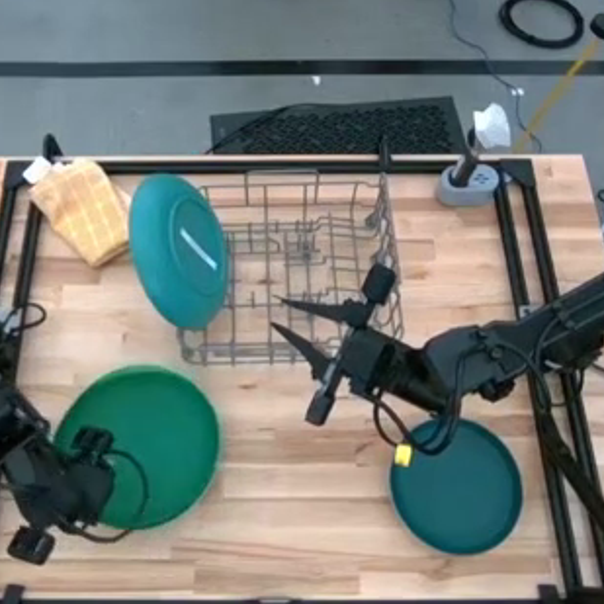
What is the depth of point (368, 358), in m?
0.599
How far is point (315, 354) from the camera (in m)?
0.666
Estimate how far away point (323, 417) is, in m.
0.649
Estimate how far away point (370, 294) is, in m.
0.654
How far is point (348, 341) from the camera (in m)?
0.683
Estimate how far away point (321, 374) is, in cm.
66.8
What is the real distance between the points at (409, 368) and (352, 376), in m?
0.077
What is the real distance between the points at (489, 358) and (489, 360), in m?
0.002
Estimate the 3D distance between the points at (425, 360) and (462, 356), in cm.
4.8
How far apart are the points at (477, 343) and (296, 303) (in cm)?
19.3
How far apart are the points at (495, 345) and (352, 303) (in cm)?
14.8
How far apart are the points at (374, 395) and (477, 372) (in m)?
0.099
